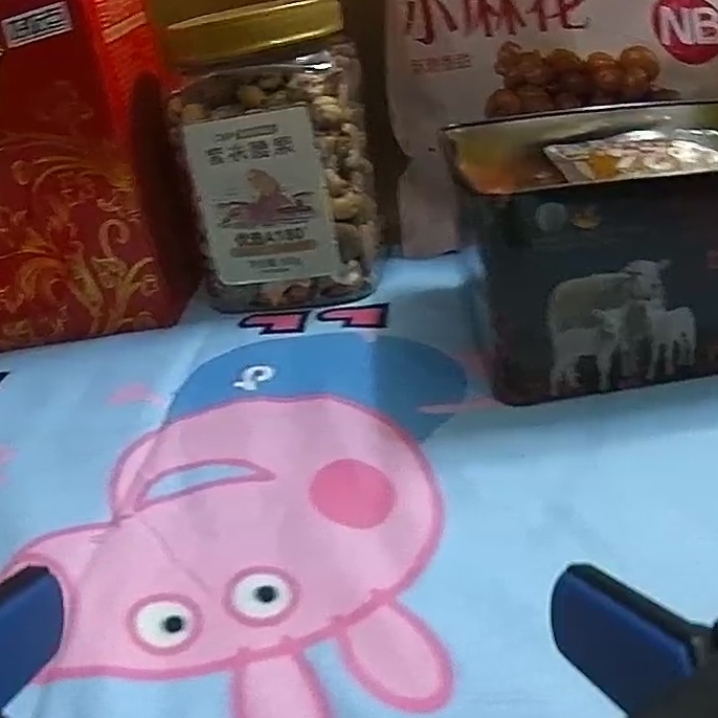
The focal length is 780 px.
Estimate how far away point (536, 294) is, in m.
0.27
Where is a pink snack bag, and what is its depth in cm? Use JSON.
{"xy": [539, 7], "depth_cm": 35.3}
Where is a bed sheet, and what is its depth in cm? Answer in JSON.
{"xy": [508, 467], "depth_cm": 26.2}
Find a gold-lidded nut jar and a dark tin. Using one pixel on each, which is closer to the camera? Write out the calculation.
Gold-lidded nut jar: pixel (272, 155), depth ≈ 36.1 cm
Dark tin: pixel (697, 257), depth ≈ 25.7 cm
Comparison: 25.7 < 36.1
Closer to the camera: dark tin
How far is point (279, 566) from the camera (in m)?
0.24
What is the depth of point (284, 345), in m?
0.37
